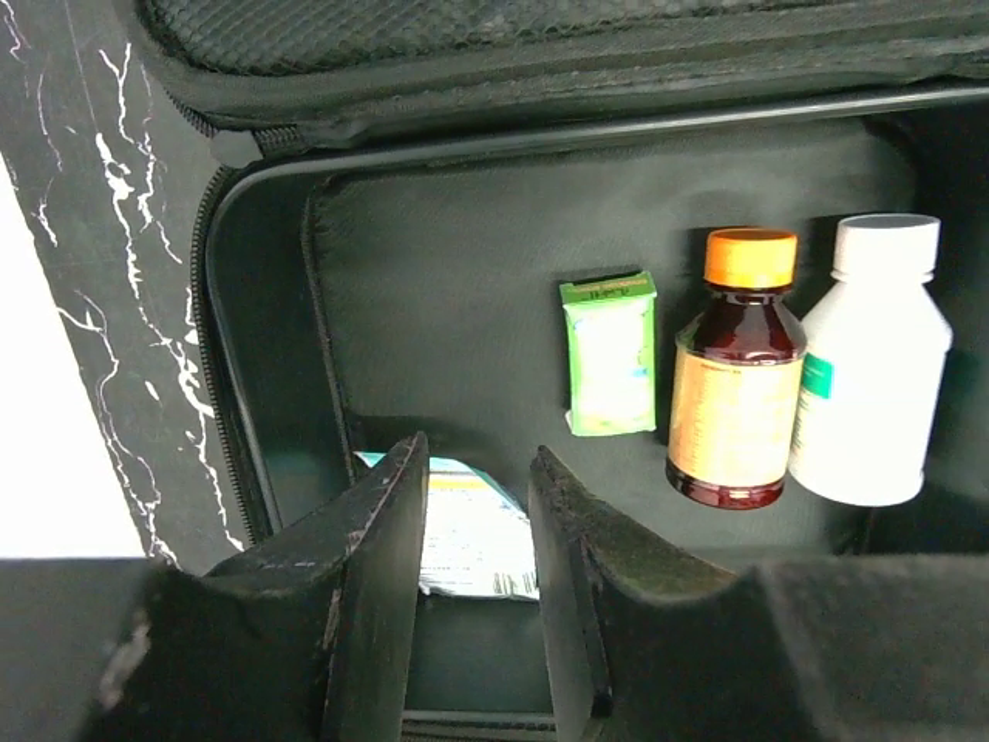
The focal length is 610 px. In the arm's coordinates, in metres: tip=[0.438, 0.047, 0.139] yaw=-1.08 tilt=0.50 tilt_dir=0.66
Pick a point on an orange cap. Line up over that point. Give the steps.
Orange cap: pixel (750, 255)
Going straight down, the gripper lands at: (506, 316)
Error right in the picture ≈ 0.084 m
Error up in the picture ≈ 0.036 m
Picture right, in the arm's axes = (cos(yaw), sin(yaw)) = (cos(-1.08), sin(-1.08)) = (0.471, -0.882)
Picture up, in the arm's axes = (-sin(yaw), cos(yaw)) = (0.882, 0.471)
Move = error right · picture right + error up · picture up = 0.084 · (0.471, -0.882) + 0.036 · (0.882, 0.471) = (0.071, -0.057) m
Target = tip + move = (0.438, 0.047) + (0.071, -0.057) = (0.509, -0.010) m
Distance to move = √(0.071² + (-0.057)²) = 0.091 m
Lined up already (within 0.02 m)? 0.091 ≥ 0.02, so no
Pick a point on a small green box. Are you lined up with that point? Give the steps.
Small green box: pixel (609, 313)
Going straight down, the gripper lands at: (506, 316)
Error right in the picture ≈ 0.040 m
Error up in the picture ≈ 0.011 m
Picture right, in the arm's axes = (cos(yaw), sin(yaw)) = (cos(-1.08), sin(-1.08)) = (0.471, -0.882)
Picture up, in the arm's axes = (-sin(yaw), cos(yaw)) = (0.882, 0.471)
Move = error right · picture right + error up · picture up = 0.040 · (0.471, -0.882) + 0.011 · (0.882, 0.471) = (0.029, -0.030) m
Target = tip + move = (0.438, 0.047) + (0.029, -0.030) = (0.467, 0.017) m
Distance to move = √(0.029² + (-0.030)²) = 0.042 m
Lined up (within 0.02 m)? 0.042 ≥ 0.02, so no
